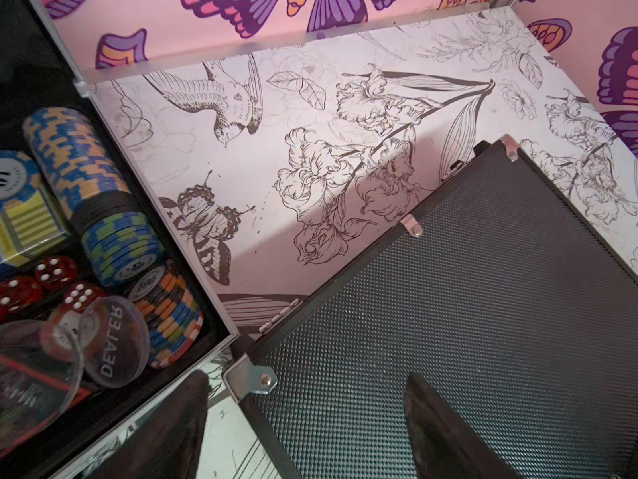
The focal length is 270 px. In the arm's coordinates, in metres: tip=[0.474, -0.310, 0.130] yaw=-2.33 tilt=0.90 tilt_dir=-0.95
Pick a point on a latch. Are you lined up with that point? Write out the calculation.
Latch: pixel (246, 378)
Going straight down, the gripper lands at: (284, 377)
Error right in the image ~ -0.020 m
Error up in the image ~ 0.001 m
Image right, in the arm's axes = (cos(yaw), sin(yaw)) = (cos(-2.33), sin(-2.33)) = (-0.688, -0.725)
Image up, in the arm's axes = (-sin(yaw), cos(yaw)) = (0.725, -0.688)
Move = error right * image right + error up * image up = -0.020 * (-0.688, -0.725) + 0.001 * (0.725, -0.688) = (0.014, 0.014) m
Goal = tip + move = (0.474, -0.310) + (0.014, 0.014) = (0.488, -0.296) m
Length of the move = sqrt(0.014**2 + 0.014**2) = 0.01980 m
Lined up (within 0.02 m)? 0.01980 < 0.02, so yes
